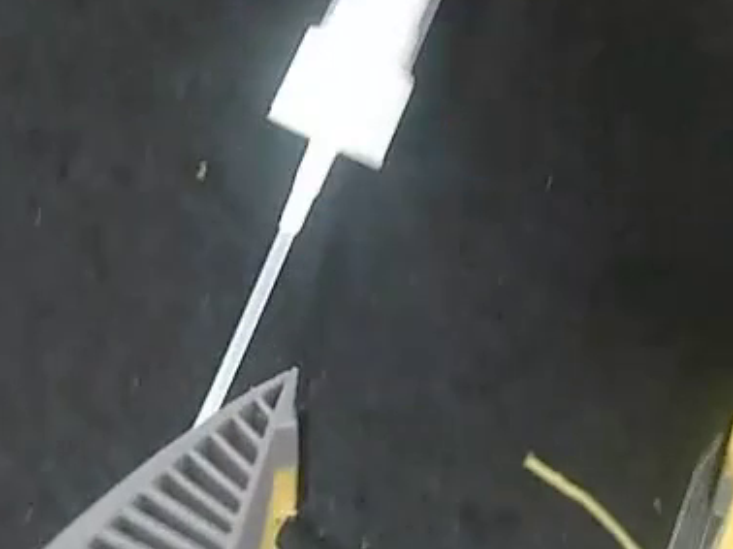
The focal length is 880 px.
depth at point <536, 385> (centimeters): 19
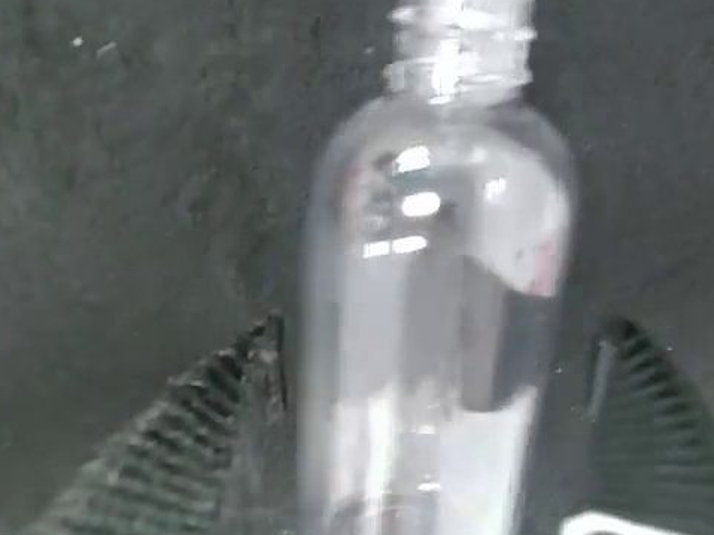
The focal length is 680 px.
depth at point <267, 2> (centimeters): 11
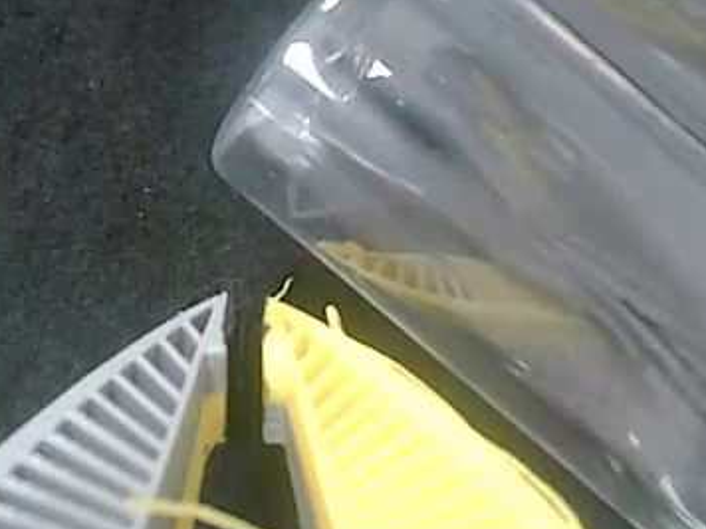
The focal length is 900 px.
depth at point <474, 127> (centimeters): 13
